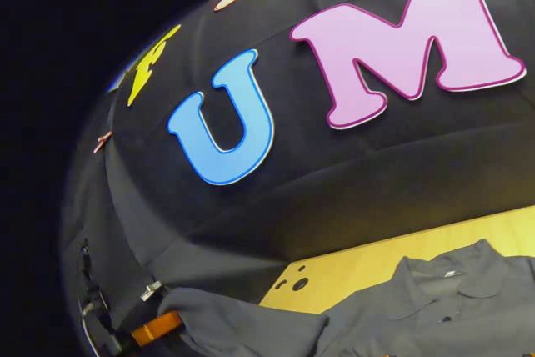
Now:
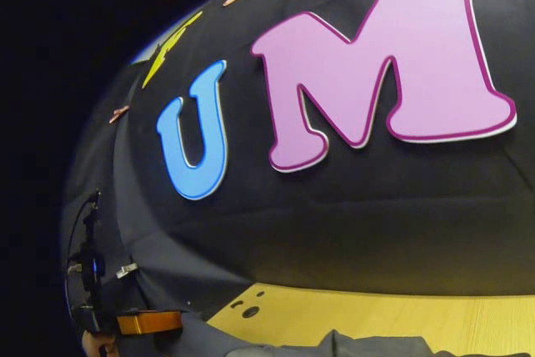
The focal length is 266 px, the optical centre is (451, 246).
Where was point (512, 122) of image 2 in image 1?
[524, 72]
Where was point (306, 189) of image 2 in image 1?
[365, 140]
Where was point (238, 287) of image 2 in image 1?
[275, 270]
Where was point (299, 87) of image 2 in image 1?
[355, 60]
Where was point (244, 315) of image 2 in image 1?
[295, 289]
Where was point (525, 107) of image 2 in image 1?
[528, 63]
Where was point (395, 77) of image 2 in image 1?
[439, 50]
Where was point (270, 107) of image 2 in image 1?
[324, 76]
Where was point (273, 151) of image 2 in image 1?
[332, 113]
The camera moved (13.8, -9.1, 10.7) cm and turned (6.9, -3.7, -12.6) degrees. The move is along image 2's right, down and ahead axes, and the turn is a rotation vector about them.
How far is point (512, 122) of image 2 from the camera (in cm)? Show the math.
In image 1: (524, 72)
Lens distortion: too large to triangulate
Estimated depth ≈ 26.6 cm
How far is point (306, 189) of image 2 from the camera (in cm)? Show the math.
In image 1: (365, 140)
Lens distortion: too large to triangulate
Estimated depth ≈ 35.8 cm
